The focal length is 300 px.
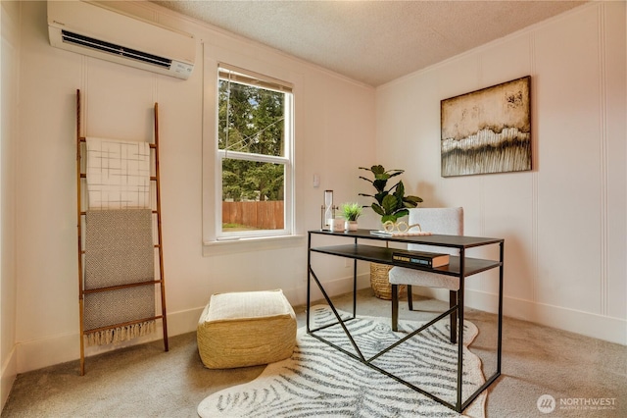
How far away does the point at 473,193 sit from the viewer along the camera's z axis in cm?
298

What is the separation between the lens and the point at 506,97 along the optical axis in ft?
8.92

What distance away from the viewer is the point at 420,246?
8.23 ft

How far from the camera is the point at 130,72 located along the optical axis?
221cm

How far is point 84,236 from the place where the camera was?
79.9 inches

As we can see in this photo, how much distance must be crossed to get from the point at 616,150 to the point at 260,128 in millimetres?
2848

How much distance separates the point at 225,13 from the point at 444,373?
2.95 m

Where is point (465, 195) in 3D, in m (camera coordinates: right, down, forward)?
(1.54, -0.13, 3.04)

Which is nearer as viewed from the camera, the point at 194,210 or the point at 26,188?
the point at 26,188

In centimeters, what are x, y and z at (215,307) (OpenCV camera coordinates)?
(-66, 66, 201)

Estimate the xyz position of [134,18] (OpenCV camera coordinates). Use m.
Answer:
(-1.22, -1.30, 2.05)

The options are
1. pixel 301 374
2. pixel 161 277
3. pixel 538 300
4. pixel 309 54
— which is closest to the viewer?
pixel 301 374

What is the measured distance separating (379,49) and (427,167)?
1.33 meters

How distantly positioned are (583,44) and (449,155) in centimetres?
127

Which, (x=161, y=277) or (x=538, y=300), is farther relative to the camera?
(x=538, y=300)

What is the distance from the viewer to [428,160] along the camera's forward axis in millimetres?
3363

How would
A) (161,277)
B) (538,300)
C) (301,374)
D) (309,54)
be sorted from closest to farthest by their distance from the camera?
(301,374) < (161,277) < (538,300) < (309,54)

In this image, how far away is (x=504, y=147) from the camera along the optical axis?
273 cm

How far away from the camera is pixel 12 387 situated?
5.45 feet

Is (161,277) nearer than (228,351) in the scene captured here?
No

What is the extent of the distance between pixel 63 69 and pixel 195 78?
0.86m

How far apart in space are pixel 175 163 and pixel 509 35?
10.2 ft

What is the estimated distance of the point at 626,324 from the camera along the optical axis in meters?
2.13
